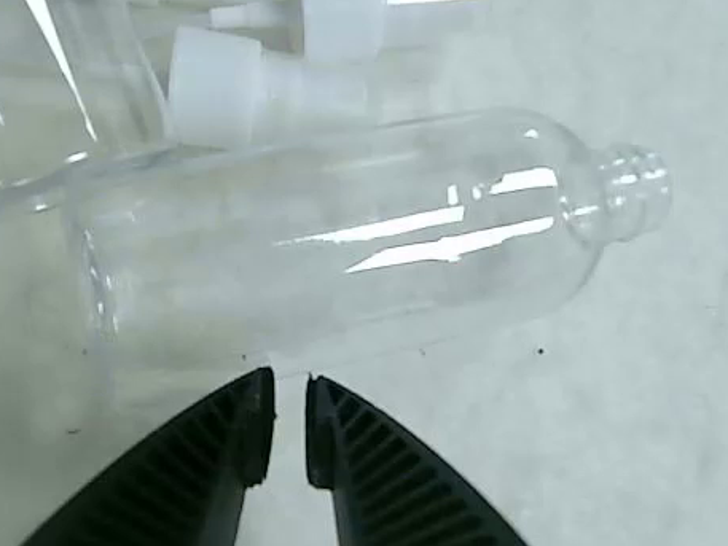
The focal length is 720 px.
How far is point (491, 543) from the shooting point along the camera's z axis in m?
0.09

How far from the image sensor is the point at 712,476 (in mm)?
186

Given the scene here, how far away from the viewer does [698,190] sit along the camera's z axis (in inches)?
7.59

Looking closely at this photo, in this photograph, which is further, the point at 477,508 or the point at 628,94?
the point at 628,94

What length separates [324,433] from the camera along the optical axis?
12.4 centimetres

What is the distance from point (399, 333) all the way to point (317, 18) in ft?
0.24

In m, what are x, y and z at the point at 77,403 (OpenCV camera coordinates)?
(-0.061, 0.028, 0.149)

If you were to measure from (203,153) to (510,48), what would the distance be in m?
0.08

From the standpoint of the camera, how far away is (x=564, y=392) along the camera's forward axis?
0.18 m

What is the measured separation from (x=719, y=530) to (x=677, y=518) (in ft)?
0.04

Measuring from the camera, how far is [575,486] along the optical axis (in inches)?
6.84

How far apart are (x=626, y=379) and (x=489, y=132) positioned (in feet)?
0.23

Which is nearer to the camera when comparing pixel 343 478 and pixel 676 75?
pixel 343 478

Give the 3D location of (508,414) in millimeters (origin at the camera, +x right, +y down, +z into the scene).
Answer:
(35, 34, 173)

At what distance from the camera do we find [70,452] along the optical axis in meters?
0.15

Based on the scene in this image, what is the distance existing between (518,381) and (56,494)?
0.354 ft

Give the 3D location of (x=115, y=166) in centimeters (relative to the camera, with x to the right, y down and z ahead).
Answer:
(-5.6, -2.4, 16.0)

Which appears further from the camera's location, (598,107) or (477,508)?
(598,107)

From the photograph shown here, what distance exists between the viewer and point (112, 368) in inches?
6.00

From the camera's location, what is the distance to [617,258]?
0.18m

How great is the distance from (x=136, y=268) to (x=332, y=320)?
0.150 feet
